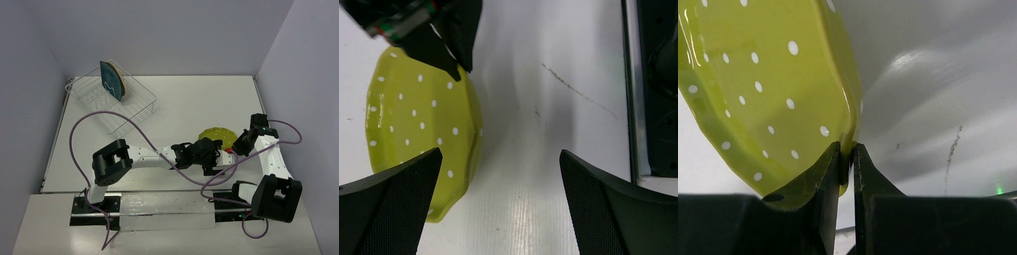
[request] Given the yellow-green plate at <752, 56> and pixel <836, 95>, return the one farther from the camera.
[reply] yellow-green plate at <752, 56>
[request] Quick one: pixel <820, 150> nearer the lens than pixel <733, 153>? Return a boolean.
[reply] True
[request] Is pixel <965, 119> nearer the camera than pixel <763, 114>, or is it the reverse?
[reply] pixel <965, 119>
